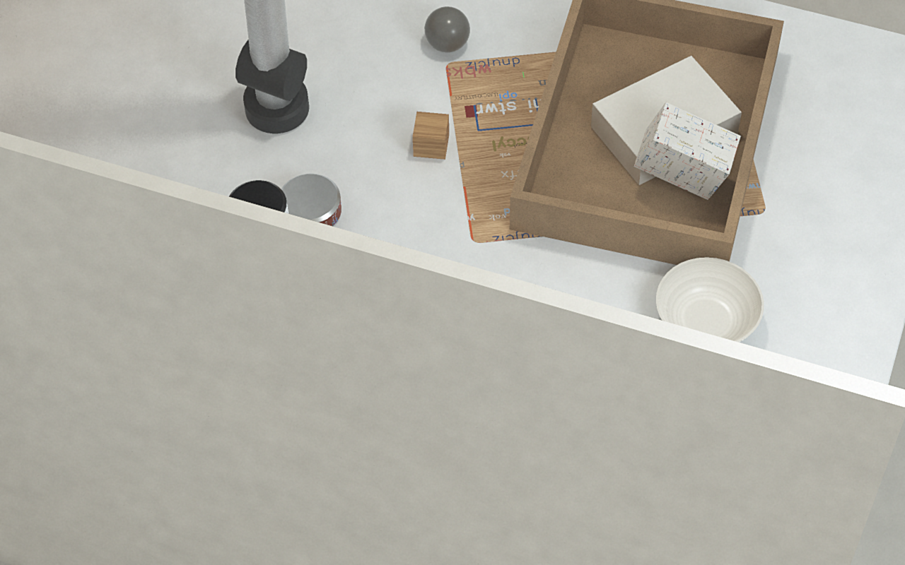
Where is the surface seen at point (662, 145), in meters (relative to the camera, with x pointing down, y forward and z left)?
(-0.181, 2.515, -0.279)

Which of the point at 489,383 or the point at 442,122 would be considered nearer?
the point at 489,383

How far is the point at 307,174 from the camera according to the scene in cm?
260.7

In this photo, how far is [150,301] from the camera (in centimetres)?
233.4

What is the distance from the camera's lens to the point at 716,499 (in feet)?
7.363

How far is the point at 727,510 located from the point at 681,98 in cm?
65.5

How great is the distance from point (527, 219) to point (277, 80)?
0.395 metres

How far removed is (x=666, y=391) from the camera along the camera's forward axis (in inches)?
82.20

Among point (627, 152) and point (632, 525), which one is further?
point (627, 152)

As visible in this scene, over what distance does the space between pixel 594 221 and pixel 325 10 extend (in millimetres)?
578

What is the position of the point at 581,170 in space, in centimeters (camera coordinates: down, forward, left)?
(-15.6, 264.2, -18.0)

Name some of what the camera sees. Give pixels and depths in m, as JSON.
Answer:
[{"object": "bowl", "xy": [711, 298], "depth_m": 2.519}, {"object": "ball", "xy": [447, 29], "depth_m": 2.718}]

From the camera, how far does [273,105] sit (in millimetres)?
2664

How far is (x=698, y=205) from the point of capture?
260.6 cm

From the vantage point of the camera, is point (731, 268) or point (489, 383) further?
point (731, 268)

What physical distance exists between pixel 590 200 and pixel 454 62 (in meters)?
0.316

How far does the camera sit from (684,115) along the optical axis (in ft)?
8.341

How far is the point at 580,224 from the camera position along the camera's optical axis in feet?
8.328
